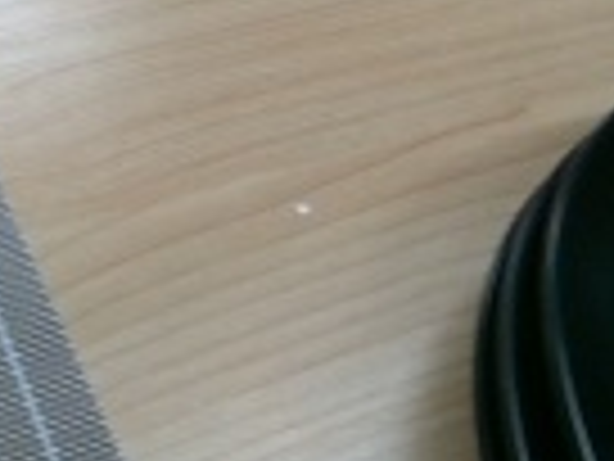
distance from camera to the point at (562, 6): 32.6 cm
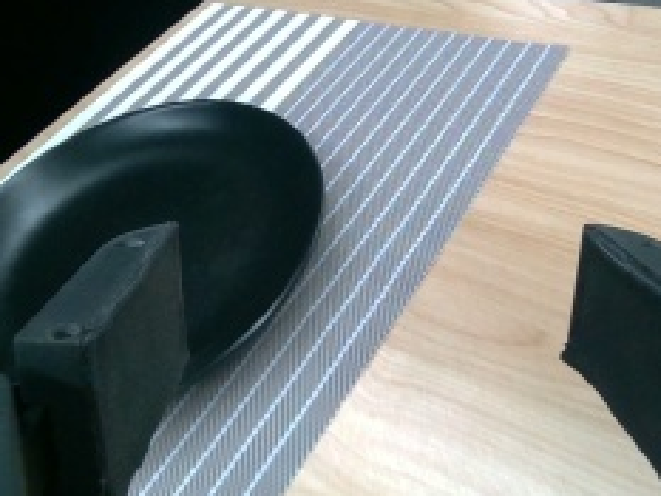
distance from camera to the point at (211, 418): 26.2 cm
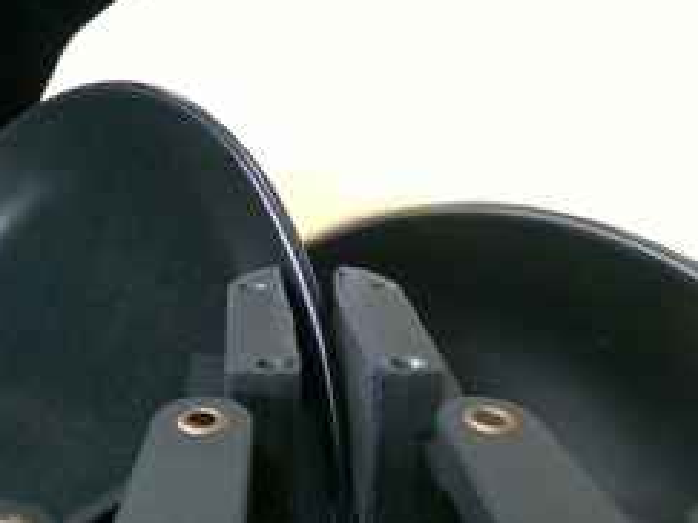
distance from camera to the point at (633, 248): 14.0 cm
